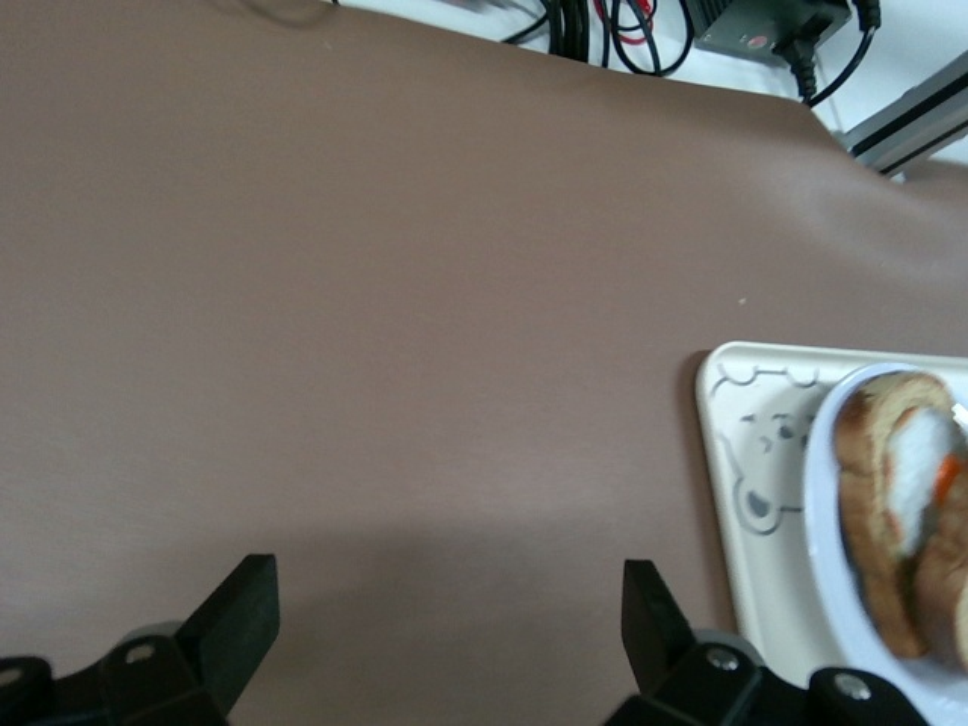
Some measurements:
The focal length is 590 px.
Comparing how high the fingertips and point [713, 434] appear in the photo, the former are lower.
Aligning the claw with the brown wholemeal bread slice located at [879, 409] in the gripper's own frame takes 230 mm right and 26 mm up.
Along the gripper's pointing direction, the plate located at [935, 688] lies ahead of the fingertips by 159 mm.
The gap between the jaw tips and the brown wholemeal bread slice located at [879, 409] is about 284 mm.
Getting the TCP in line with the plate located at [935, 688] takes 266 mm right and 135 mm down.
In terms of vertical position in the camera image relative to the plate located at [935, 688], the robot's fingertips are further up.
